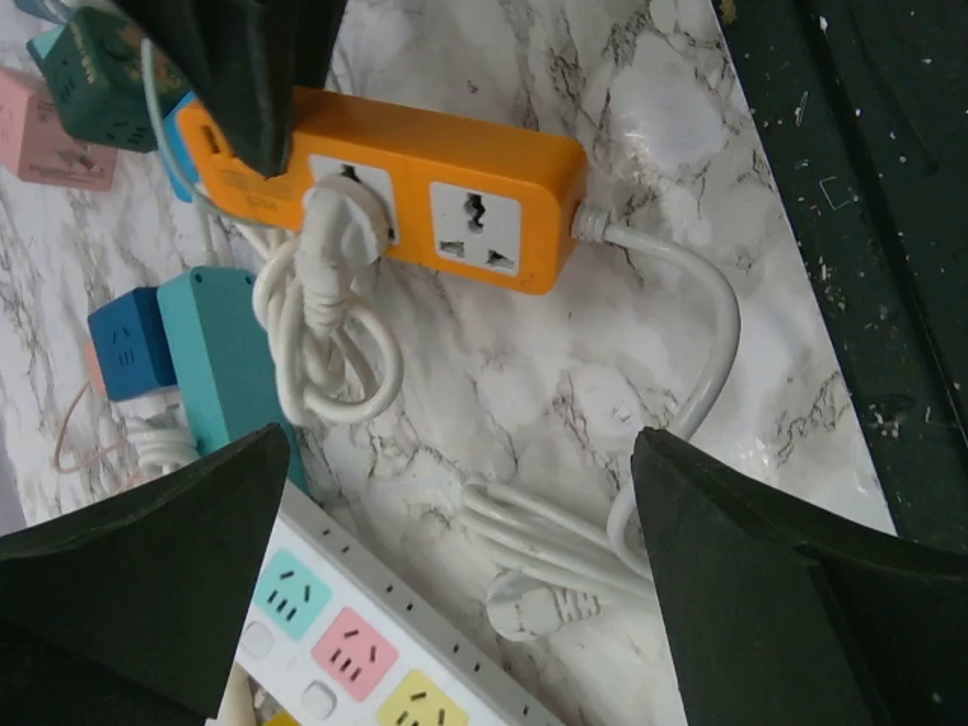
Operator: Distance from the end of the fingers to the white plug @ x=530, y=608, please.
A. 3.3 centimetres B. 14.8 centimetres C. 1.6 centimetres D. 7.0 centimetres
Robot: B
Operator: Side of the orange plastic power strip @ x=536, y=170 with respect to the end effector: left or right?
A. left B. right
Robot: B
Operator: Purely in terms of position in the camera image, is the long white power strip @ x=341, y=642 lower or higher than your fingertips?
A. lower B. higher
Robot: A
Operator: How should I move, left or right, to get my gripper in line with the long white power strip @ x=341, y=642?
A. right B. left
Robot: B
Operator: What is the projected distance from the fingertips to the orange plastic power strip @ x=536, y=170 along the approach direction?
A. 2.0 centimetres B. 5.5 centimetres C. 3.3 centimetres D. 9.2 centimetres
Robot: D
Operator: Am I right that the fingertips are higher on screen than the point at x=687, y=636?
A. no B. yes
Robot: B
